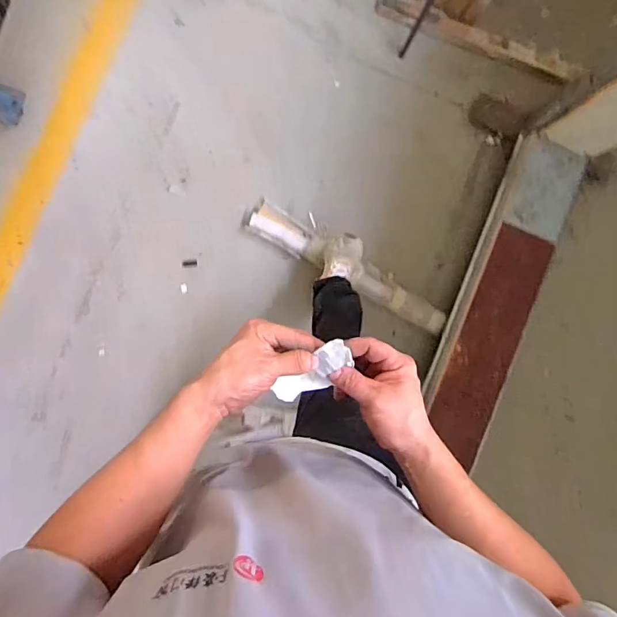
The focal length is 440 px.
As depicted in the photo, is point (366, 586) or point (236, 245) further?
point (236, 245)

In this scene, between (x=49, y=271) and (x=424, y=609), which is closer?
(x=424, y=609)

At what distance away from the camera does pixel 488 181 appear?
4.906ft

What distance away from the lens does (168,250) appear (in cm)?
144.7

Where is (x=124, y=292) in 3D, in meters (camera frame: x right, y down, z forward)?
(-0.602, -0.052, 1.447)

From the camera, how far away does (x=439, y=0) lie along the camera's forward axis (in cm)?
156.4

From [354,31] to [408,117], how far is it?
13.44 inches

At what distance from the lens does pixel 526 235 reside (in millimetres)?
1479

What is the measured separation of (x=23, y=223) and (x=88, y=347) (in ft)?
1.450

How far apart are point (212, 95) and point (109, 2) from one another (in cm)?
39.9

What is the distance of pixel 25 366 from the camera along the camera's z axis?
1.429 metres

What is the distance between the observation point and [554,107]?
1357 millimetres

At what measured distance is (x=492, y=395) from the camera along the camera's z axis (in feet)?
4.868

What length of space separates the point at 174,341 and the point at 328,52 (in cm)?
112.7

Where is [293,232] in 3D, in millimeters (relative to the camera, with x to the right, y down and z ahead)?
(-50, -246, 1441)

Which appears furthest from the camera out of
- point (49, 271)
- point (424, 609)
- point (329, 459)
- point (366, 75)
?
point (366, 75)

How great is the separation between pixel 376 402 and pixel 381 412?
0.036 feet

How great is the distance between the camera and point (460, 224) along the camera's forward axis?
1.515 meters

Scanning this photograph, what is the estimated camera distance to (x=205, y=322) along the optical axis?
149.3cm

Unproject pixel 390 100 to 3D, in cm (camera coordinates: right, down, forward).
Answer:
(29.3, -74.3, 158.3)

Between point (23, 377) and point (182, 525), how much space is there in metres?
1.240

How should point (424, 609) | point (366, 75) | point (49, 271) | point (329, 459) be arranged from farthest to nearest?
1. point (366, 75)
2. point (49, 271)
3. point (329, 459)
4. point (424, 609)
